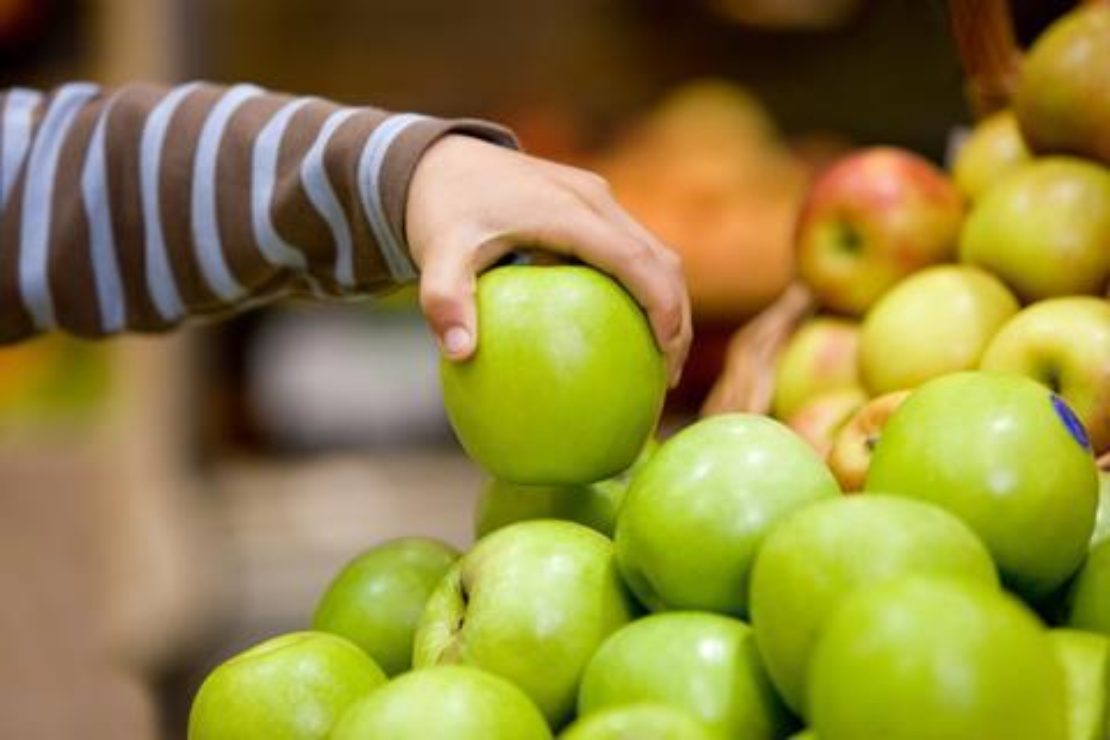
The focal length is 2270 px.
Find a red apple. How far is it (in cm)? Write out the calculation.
Pixel: (875, 225)
Edge pixels: (808, 283), (940, 169)
Size in the image = √((940 − 808)² + (283 − 169)²) = 174 px
Actual size ≈ 8.0 cm
Distance = focal length × actual size / size in the image = 2270 × 8.0 / 174 = 104.4 cm
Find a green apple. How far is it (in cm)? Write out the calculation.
Pixel: (847, 567)
Edge pixels: (752, 625), (951, 514)
Size in the image = √((951 − 752)² + (625 − 514)²) = 228 px
Actual size ≈ 6.5 cm
Distance = focal length × actual size / size in the image = 2270 × 6.5 / 228 = 64.7 cm
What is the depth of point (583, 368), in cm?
74.1
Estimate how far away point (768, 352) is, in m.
1.03
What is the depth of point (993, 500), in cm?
68.3
